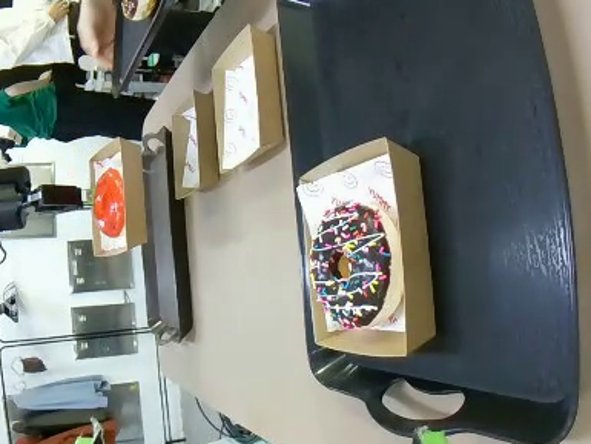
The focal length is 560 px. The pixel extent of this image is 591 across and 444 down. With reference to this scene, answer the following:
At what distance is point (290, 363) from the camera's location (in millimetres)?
583

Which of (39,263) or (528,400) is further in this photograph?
(39,263)

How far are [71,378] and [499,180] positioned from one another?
4.478m

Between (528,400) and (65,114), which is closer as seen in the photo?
(528,400)

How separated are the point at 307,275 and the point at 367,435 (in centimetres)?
14.9

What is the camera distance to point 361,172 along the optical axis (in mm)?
412

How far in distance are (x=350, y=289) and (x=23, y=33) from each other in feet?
7.328

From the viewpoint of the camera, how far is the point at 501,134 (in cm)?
31.4

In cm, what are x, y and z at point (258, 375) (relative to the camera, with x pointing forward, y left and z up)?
(66.6, 4.4, -18.8)

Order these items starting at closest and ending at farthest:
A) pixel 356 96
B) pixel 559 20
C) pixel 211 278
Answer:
pixel 559 20 → pixel 356 96 → pixel 211 278

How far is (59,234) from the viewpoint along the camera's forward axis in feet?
14.247

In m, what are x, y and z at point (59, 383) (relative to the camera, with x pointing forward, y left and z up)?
(4.067, 1.902, -1.271)

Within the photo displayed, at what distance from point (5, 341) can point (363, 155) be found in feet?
14.443

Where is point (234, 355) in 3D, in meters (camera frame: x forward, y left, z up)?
(0.747, 0.084, -0.183)

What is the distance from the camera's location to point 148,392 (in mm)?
4363

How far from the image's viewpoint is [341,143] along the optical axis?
1.555 ft

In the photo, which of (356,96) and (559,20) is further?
(356,96)

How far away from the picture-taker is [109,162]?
693mm

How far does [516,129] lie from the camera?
304mm

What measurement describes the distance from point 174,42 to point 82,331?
2.640 m

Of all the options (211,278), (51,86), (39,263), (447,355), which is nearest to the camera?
(447,355)

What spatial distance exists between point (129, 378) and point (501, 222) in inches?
177.19

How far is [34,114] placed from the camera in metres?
2.706
